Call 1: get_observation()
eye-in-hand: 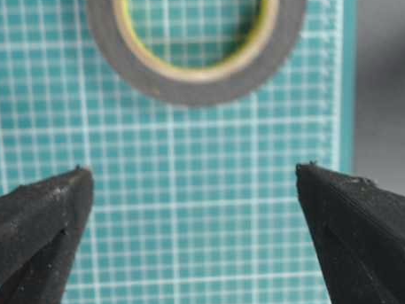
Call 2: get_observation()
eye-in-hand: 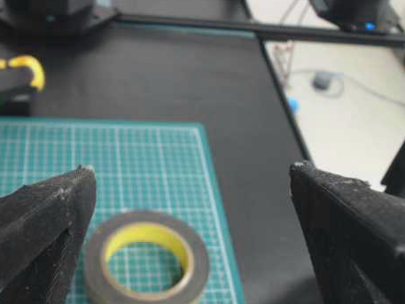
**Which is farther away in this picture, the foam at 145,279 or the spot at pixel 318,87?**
the spot at pixel 318,87

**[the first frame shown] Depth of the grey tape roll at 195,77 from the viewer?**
about 31 cm

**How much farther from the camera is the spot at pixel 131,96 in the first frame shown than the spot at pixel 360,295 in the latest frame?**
20 cm

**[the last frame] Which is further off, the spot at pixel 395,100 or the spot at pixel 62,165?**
the spot at pixel 395,100

